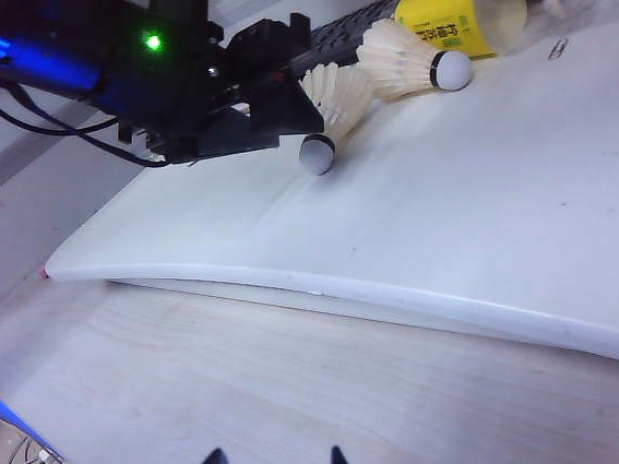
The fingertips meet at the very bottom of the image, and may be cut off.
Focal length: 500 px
[INFO] end-effector offset to the shuttlecock at (402,64) (cm; use signs: + is right and down and forward): +5.9, -1.1, +33.8
